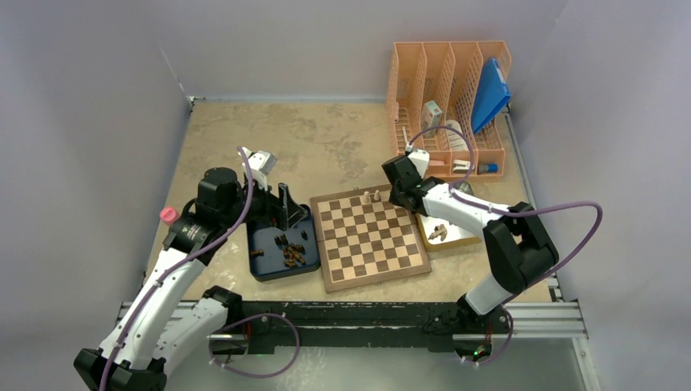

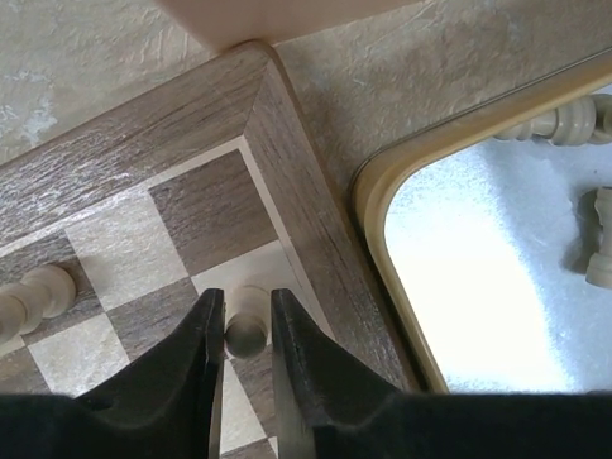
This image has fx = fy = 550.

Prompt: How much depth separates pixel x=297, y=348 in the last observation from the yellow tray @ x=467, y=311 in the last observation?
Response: 9.6 cm

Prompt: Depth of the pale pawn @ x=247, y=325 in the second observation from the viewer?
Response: 12.9 cm

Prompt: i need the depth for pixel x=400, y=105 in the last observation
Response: 18.7 cm

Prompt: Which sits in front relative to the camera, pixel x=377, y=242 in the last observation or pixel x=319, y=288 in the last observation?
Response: pixel x=377, y=242 in the last observation

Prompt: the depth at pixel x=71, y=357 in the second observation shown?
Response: 17.3 cm

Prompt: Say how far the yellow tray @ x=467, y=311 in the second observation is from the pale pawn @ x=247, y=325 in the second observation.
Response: 9.6 cm

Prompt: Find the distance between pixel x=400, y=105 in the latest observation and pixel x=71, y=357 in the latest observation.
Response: 13.7 cm

